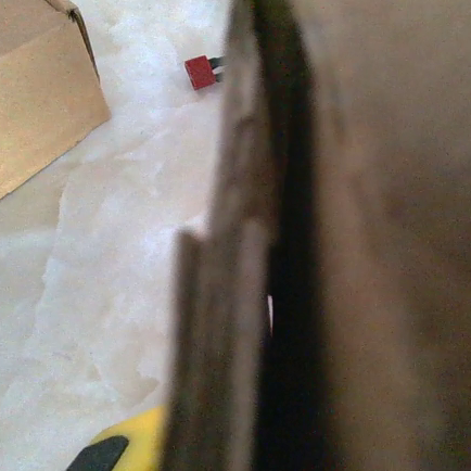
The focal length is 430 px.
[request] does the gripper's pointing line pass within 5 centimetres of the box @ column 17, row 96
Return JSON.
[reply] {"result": false}
